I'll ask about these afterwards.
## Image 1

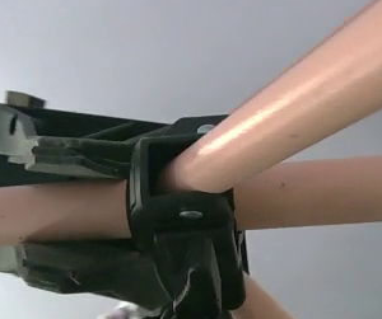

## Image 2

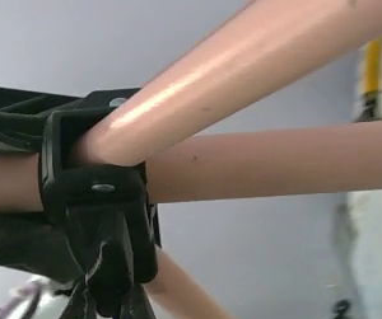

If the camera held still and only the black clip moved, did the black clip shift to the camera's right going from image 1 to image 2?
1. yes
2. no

2. no

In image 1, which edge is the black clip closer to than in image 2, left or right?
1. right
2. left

1. right

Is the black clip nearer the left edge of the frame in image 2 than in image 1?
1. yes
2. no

1. yes

